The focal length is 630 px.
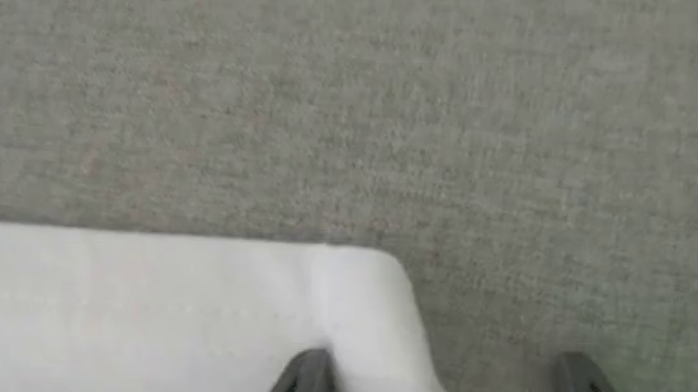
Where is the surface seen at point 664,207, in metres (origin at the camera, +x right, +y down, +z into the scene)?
(0.061, 0.002, 0.116)

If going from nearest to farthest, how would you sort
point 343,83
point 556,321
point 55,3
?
point 556,321, point 343,83, point 55,3

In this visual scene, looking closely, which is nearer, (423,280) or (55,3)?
(423,280)

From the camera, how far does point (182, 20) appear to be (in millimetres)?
162

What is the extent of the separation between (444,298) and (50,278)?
0.085 meters

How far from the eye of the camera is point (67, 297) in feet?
0.459

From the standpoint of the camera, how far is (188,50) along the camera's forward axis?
15.8 centimetres

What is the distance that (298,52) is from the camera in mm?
146

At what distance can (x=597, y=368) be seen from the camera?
9.9 centimetres

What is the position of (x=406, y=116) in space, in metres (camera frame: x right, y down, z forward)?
(0.012, -0.016, 0.134)

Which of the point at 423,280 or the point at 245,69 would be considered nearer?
the point at 423,280

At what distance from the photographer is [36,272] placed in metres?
0.143

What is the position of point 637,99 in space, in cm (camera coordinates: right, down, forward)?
(5.8, -2.0, 12.3)

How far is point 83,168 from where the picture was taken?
0.154 meters

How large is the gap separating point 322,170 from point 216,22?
4.9 cm

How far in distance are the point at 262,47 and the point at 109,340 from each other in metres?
0.072

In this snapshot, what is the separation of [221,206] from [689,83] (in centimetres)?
10.0

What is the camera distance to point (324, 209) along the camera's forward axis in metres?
0.134

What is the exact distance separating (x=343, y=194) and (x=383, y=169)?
1.0cm

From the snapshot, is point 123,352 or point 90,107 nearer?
point 123,352

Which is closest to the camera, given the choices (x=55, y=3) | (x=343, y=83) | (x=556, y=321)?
(x=556, y=321)

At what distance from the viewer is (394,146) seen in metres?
0.132

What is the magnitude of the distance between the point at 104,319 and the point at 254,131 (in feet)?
0.165
